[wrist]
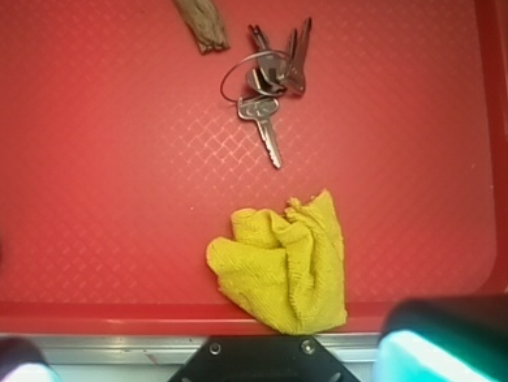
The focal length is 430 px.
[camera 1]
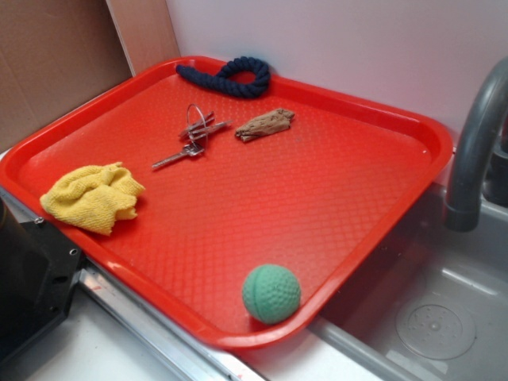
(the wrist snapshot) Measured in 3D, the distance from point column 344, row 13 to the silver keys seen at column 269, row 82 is 3.1 inches.
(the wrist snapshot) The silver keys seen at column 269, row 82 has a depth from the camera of 11.7 inches.
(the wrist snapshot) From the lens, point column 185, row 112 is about 11.7 inches away.
